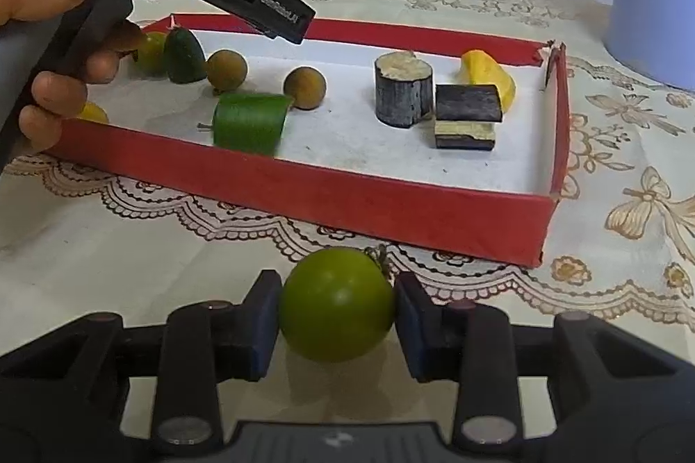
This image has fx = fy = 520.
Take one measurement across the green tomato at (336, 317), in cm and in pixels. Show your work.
Actual span ~ 3.1 cm
Edges: (336, 248), (336, 362)
Span in pixels = 362 - 248 = 114 px
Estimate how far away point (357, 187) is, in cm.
20.9
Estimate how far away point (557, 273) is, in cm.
20.2
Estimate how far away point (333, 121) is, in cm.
31.6
